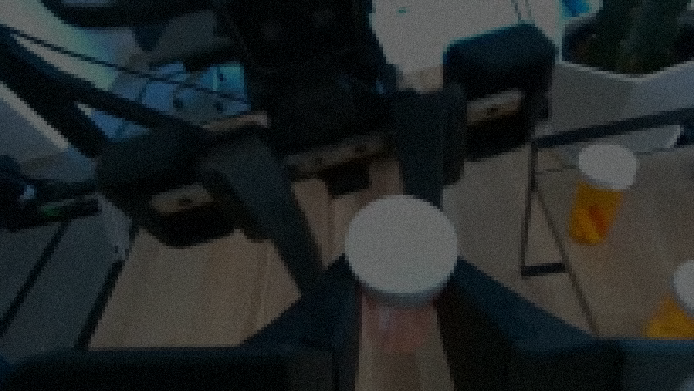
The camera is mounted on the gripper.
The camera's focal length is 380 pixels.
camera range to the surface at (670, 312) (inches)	6.1
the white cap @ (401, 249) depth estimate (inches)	3.5
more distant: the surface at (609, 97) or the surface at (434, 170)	surface at (609, 97)
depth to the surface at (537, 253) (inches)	15.4
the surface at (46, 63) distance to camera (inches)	18.4
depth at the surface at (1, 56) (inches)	17.4
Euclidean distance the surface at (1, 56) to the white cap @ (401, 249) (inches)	21.9
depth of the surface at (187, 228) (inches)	6.8
